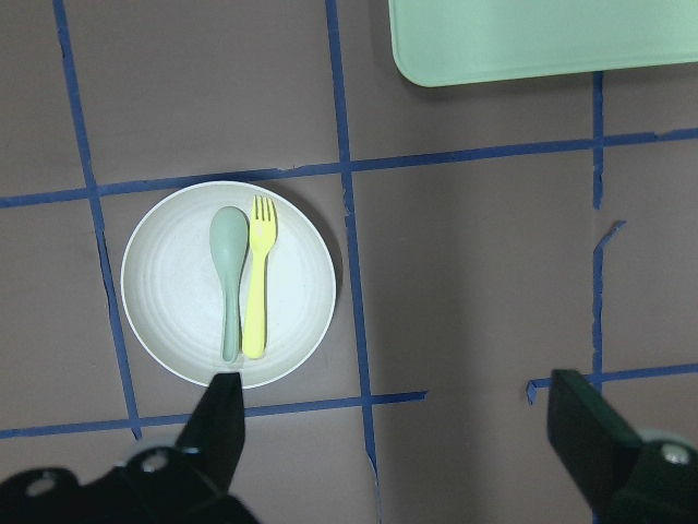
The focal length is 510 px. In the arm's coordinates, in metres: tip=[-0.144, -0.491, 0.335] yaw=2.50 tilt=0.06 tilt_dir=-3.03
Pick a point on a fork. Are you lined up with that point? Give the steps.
Fork: at (263, 221)
Spot straight below the gripper: (362, 241)
Offset right in the image ≈ -0.094 m
Offset up in the image ≈ 0.024 m
Image right, in the arm's axes = (cos(yaw), sin(yaw)) = (cos(2.50), sin(2.50)) = (-0.801, 0.598)
Image up, in the arm's axes = (-sin(yaw), cos(yaw)) = (-0.598, -0.801)
Move = offset right × image right + offset up × image up = -0.094 × (-0.801, 0.598) + 0.024 × (-0.598, -0.801) = (0.061, -0.075) m
New position = tip + move = (-0.144, -0.491) + (0.061, -0.075) = (-0.083, -0.566) m
Length of the move = √(0.061² + (-0.075)²) = 0.097 m
Lined up (within 0.02 m)? 0.097 ≥ 0.02, so no
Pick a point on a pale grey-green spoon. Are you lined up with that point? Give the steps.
Pale grey-green spoon: at (229, 234)
Spot straight below the gripper: (362, 241)
Offset right in the image ≈ -0.127 m
Offset up in the image ≈ 0.011 m
Image right, in the arm's axes = (cos(yaw), sin(yaw)) = (cos(2.50), sin(2.50)) = (-0.801, 0.598)
Image up, in the arm's axes = (-sin(yaw), cos(yaw)) = (-0.598, -0.801)
Move = offset right × image right + offset up × image up = -0.127 × (-0.801, 0.598) + 0.011 × (-0.598, -0.801) = (0.095, -0.085) m
New position = tip + move = (-0.144, -0.491) + (0.095, -0.085) = (-0.049, -0.576) m
Length of the move = √(0.095² + (-0.085)²) = 0.127 m
Lined up (within 0.02 m)? 0.127 ≥ 0.02, so no
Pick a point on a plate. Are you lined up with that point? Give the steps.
Plate: at (170, 286)
Spot straight below the gripper: (362, 241)
Offset right in the image ≈ -0.190 m
Offset up in the image ≈ -0.041 m
Image right, in the arm's axes = (cos(yaw), sin(yaw)) = (cos(2.50), sin(2.50)) = (-0.801, 0.598)
Image up, in the arm's axes = (-sin(yaw), cos(yaw)) = (-0.598, -0.801)
Move = offset right × image right + offset up × image up = -0.190 × (-0.801, 0.598) + (-0.041) × (-0.598, -0.801) = (0.177, -0.081) m
New position = tip + move = (-0.144, -0.491) + (0.177, -0.081) = (0.033, -0.572) m
Length of the move = √(0.177² + (-0.081)²) = 0.195 m
Lined up (within 0.02 m)? 0.195 ≥ 0.02, so no
